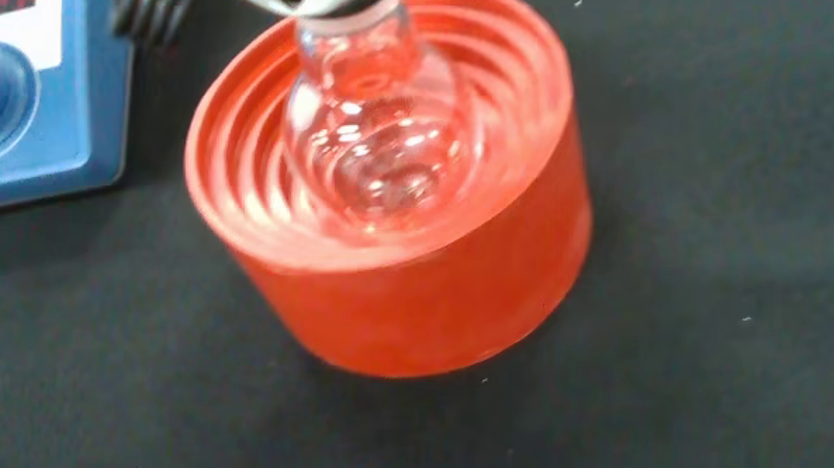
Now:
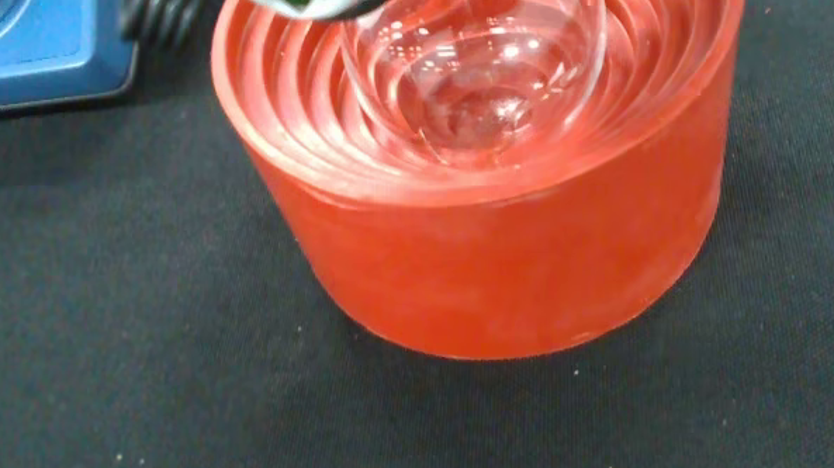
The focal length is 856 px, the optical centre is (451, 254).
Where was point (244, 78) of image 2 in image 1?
[210, 178]
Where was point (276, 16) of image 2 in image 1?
[235, 125]
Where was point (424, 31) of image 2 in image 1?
[344, 135]
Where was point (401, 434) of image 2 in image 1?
[354, 438]
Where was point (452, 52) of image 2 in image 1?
[368, 148]
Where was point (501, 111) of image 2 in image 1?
[414, 184]
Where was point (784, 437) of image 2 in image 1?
[633, 415]
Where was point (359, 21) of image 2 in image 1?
[297, 129]
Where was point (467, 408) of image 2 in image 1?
[403, 413]
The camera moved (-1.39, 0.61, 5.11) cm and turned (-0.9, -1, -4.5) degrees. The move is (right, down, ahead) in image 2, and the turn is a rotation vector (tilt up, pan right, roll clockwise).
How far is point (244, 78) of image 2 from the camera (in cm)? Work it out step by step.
Match in image 1: (210, 178)
Lens distortion: small
With the camera's turn undone = (210, 178) rotated by (0.9, 1, 4.5) degrees = (233, 147)
Disparity in y = 147 − 78 = 69 px
Pixels from centre = 147 − 254 = -107 px
Depth = (focal length × move down − pixels from centre × move ahead) ÷ disparity = (856 × 0.61 − (-107) × 5.11) ÷ 69 = (522.16 − (-546.77)) ÷ 69 = 1068.93 ÷ 69 = 15.5 cm
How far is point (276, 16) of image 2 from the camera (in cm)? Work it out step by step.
Match in image 1: (235, 125)
Lens distortion: small
With the camera's turn undone = (235, 125) rotated by (0.9, 1, 4.5) degrees = (262, 96)
Disparity in y = 96 − 16 = 80 px
Pixels from centre = 96 − 254 = -158 px
Depth = (focal length × move down − pixels from centre × move ahead) ÷ disparity = (856 × 0.61 − (-158) × 5.11) ÷ 80 = (522.16 − (-807.38)) ÷ 80 = 1329.54 ÷ 80 = 16.6 cm
